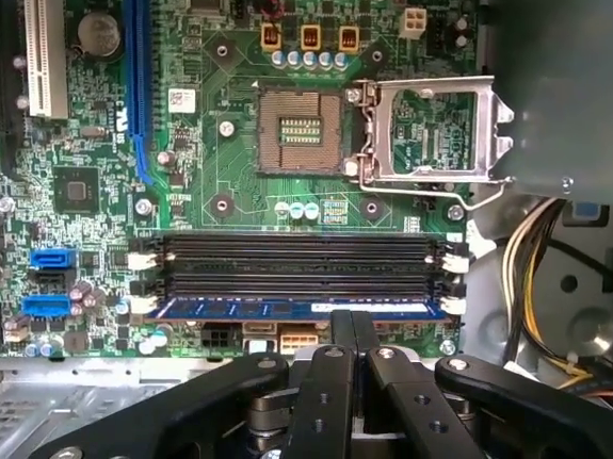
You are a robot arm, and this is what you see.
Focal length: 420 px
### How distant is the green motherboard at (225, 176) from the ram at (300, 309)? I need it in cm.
7.5cm

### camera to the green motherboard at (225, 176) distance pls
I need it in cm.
21.0cm

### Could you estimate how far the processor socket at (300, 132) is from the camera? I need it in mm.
209mm

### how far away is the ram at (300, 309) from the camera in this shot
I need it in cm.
20.2cm

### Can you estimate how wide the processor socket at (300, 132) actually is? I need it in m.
0.040m

